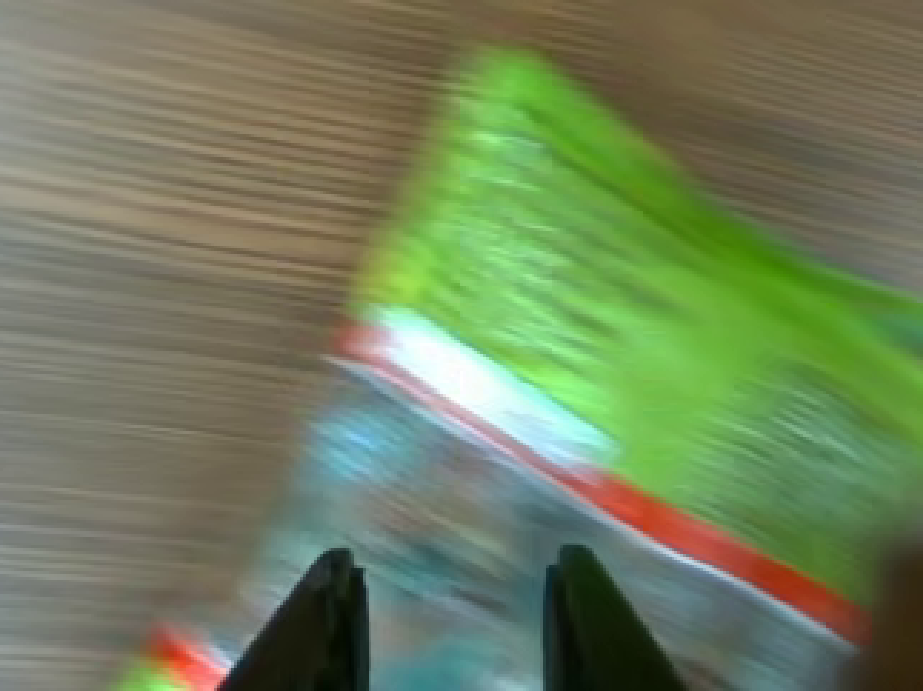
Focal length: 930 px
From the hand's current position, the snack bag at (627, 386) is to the right.
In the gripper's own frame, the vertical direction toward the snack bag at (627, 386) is down.
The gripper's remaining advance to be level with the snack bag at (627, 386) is 106 millimetres.
